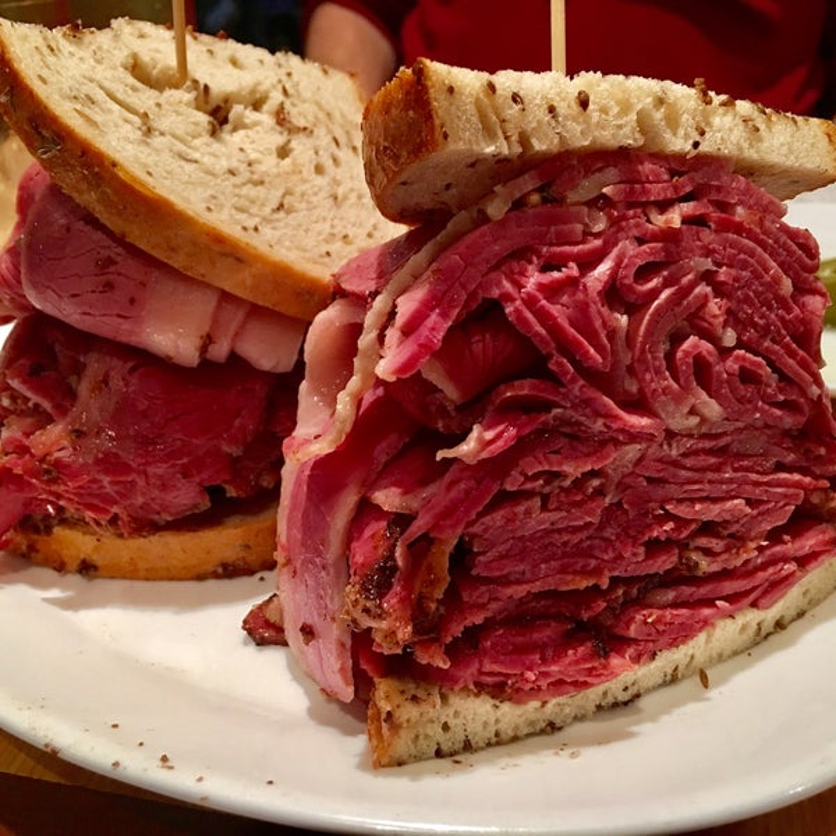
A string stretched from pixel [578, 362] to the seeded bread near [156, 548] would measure 0.156 meters.
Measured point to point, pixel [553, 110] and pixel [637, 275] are 0.045 meters apart.
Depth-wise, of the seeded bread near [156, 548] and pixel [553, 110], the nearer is pixel [553, 110].
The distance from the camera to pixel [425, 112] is 0.335 meters.
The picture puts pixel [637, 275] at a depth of 0.354 meters.
